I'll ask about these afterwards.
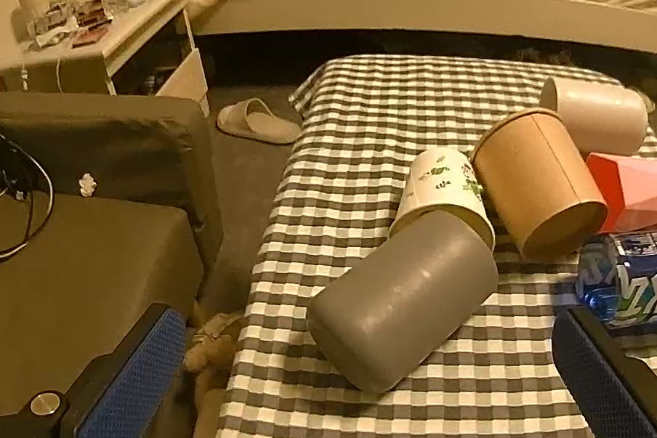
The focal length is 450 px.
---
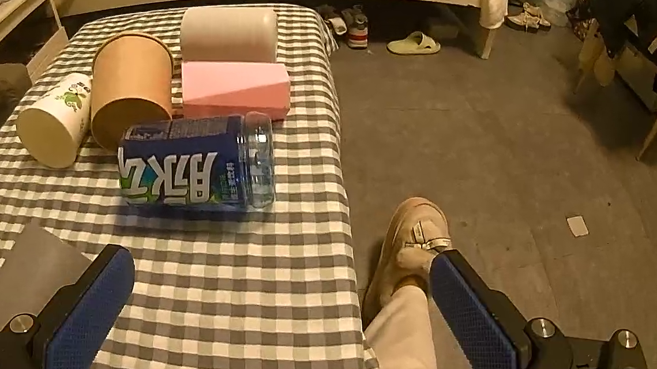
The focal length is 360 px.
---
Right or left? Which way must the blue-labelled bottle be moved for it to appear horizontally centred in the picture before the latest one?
left
